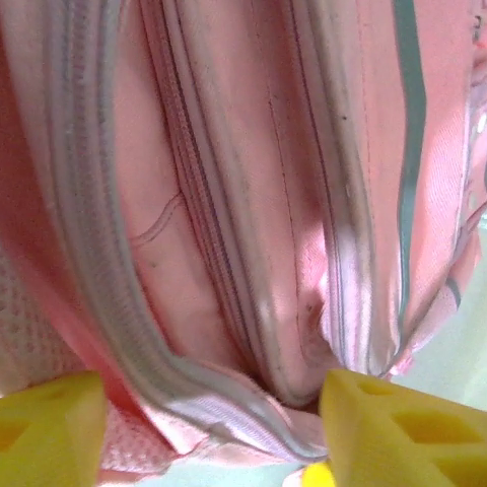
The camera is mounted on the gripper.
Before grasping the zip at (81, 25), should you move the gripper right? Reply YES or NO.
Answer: NO.
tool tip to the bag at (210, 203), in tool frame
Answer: Left 0.001 metres, up 0.040 metres, forward 0.018 metres.
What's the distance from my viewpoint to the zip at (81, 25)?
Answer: 0.064 metres.
